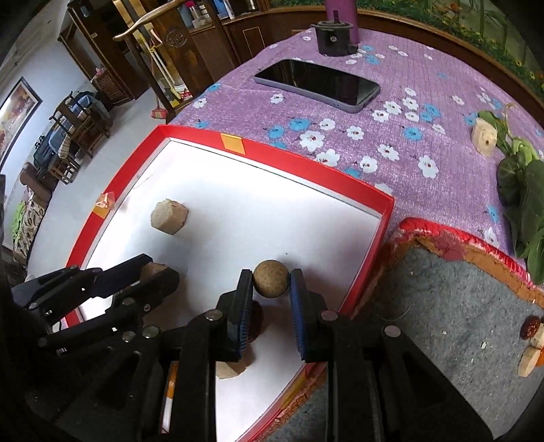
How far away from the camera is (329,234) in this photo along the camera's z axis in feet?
0.456

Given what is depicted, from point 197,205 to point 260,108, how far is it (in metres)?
0.139

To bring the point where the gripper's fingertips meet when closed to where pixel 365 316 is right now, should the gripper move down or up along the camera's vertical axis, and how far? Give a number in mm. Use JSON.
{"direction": "down", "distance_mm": 18}

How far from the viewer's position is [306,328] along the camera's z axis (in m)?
0.073

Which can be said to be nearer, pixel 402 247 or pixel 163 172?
pixel 402 247

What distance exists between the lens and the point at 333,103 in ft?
0.629

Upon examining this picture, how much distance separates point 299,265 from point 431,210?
0.112m

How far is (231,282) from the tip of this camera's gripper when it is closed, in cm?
3.0

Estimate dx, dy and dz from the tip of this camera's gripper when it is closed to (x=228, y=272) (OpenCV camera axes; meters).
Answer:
(-0.030, -0.002, 0.014)

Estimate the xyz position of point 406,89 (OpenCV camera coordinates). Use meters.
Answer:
(0.181, -0.178, 0.189)

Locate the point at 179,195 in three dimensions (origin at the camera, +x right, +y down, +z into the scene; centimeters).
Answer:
(-8.6, -2.8, 18.5)

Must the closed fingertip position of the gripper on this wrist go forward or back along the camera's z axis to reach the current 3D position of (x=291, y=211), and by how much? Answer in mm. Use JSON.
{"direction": "forward", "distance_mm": 23}

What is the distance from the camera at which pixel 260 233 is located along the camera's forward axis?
5.91 inches

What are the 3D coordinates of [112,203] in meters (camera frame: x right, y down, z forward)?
(-0.176, -0.023, 0.185)

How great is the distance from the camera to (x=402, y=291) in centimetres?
10.6

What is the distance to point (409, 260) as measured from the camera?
112 mm

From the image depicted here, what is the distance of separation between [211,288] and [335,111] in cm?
20.7

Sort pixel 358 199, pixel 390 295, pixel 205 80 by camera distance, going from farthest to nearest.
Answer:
1. pixel 205 80
2. pixel 358 199
3. pixel 390 295

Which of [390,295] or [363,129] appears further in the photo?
[363,129]

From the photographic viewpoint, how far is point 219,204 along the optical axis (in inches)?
6.65

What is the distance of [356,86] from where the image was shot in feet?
0.633

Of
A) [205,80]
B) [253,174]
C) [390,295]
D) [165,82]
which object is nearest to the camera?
[390,295]

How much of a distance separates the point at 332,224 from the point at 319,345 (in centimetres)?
9.1

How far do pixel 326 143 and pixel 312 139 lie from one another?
1.4 cm

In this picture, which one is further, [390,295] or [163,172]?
[163,172]

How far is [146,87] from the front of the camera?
8.199 feet

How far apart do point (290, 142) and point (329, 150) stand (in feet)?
0.124
